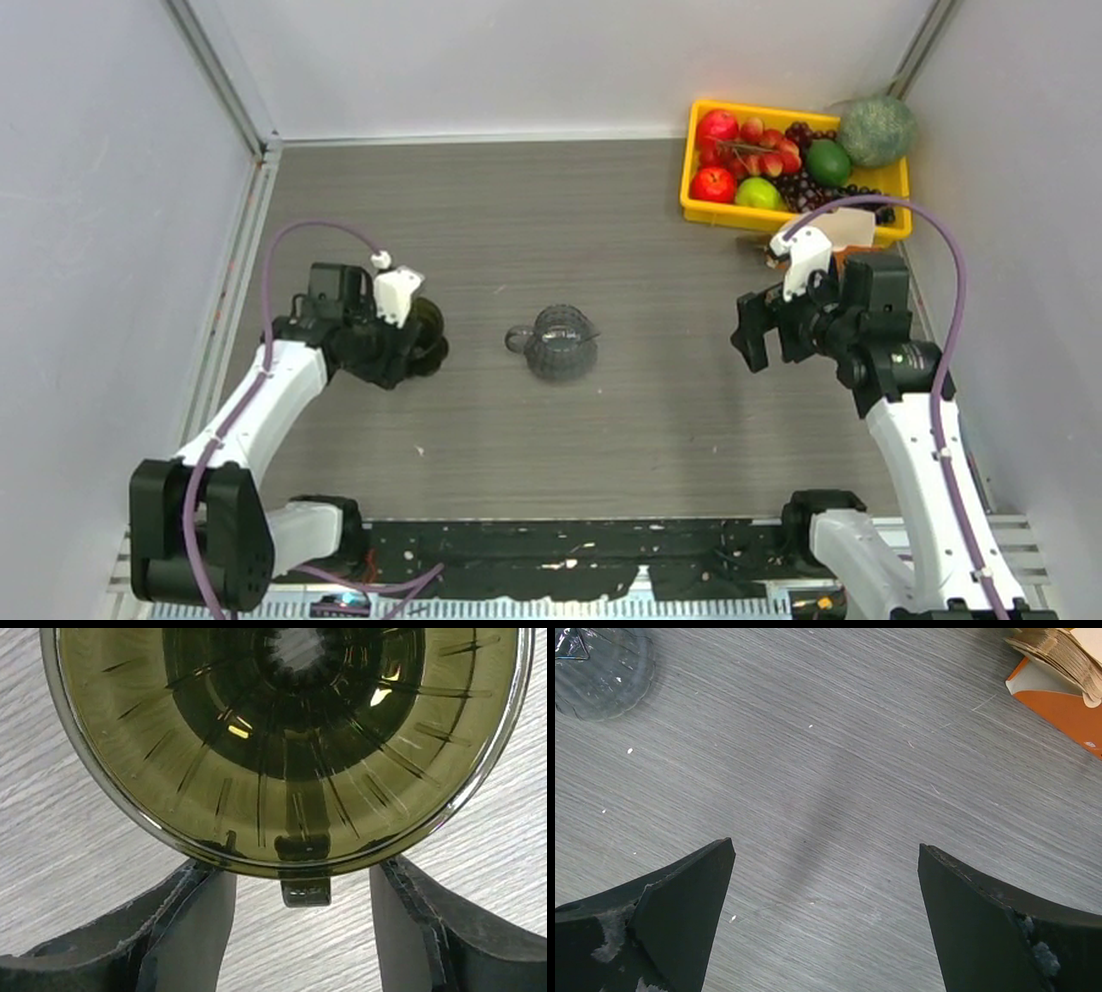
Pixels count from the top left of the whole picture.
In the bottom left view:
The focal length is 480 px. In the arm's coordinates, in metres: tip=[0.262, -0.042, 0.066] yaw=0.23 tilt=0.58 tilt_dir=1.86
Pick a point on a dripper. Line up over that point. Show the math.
Dripper: at (285, 676)
Going straight down, the gripper lands at: (302, 858)
Gap right in the picture: about -0.008 m
Gap up in the picture: about 0.053 m
Picture right, in the arm's axes = (cos(yaw), sin(yaw)) = (cos(0.23), sin(0.23)) = (0.974, 0.228)
Picture up, in the arm's axes = (-sin(yaw), cos(yaw)) = (-0.228, 0.974)
Move = gap right * picture right + gap up * picture up = -0.008 * (0.974, 0.228) + 0.053 * (-0.228, 0.974) = (-0.020, 0.050) m
Goal = tip + move = (0.262, -0.042) + (-0.020, 0.050) = (0.242, 0.008) m
Distance to move = sqrt((-0.020)^2 + 0.050^2) = 0.054 m
Lined up to begin with (within 0.02 m)? 0.054 >= 0.02, so no
